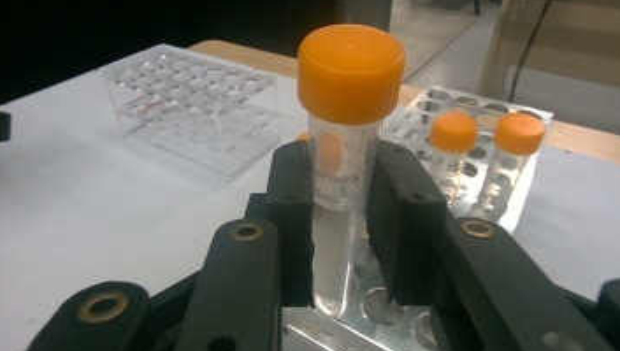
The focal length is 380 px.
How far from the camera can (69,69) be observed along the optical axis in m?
0.975

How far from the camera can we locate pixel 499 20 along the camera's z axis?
1.374 metres

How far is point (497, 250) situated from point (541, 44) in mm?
1547

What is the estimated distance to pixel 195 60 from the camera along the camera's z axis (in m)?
0.400

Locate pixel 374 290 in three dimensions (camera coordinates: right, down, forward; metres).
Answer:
(0.029, 0.052, 0.172)

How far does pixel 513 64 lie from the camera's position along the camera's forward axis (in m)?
1.410

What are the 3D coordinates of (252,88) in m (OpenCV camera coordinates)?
(-0.051, -0.077, 0.341)

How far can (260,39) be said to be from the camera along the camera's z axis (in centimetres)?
143.3

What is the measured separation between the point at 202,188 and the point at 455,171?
23.1cm

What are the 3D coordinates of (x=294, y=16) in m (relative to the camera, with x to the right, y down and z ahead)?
(-0.060, -0.607, 1.458)

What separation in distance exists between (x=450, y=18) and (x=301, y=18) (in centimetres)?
201.7

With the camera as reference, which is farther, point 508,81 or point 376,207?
point 508,81

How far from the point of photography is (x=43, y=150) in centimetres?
39.5

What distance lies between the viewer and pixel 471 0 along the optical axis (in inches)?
134.44

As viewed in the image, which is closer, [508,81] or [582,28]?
[582,28]

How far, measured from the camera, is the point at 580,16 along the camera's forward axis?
1.217 metres

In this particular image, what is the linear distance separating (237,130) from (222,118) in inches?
0.70

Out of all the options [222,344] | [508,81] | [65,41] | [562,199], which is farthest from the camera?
[508,81]

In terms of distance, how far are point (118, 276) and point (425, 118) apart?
25.3 centimetres

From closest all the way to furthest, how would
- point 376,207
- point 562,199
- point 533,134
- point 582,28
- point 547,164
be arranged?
point 376,207
point 533,134
point 562,199
point 547,164
point 582,28

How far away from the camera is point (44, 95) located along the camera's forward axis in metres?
0.493

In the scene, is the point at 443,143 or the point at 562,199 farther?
the point at 562,199

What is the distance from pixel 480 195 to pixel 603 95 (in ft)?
7.243
